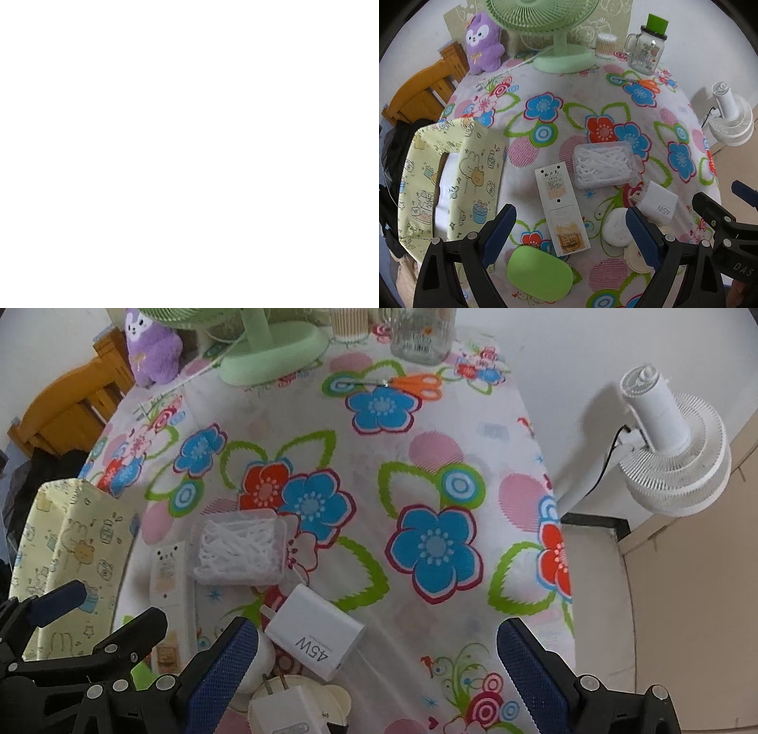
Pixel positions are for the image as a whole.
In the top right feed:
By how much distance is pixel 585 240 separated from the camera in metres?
0.16

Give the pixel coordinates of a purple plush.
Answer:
(483, 45)

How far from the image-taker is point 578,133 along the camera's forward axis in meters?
0.24

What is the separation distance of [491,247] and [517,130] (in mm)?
214

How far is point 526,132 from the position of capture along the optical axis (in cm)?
24.1

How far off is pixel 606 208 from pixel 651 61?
374mm

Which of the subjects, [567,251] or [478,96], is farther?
[478,96]

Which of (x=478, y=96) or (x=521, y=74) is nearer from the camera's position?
(x=478, y=96)

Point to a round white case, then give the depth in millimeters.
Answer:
[616, 229], 170 millimeters

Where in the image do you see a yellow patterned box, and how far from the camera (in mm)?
(450, 175), 204 mm

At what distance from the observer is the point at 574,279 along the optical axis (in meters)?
0.16

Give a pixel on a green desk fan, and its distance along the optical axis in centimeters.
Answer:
(559,42), 27.1 centimeters

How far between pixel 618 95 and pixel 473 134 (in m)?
0.28

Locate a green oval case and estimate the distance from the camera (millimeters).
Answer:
(538, 272), 151 millimeters

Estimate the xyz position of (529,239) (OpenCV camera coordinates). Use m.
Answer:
(-0.057, 0.104, 0.180)

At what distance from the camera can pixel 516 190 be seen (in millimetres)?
205

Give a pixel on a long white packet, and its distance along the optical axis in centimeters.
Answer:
(561, 211), 17.5 centimeters

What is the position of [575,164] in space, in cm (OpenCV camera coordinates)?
(0.8, -0.2, 20.4)

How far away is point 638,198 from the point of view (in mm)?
192

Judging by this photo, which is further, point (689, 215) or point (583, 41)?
point (583, 41)

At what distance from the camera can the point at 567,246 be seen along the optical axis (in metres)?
0.16

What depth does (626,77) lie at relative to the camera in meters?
0.30

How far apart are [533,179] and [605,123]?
0.15 m
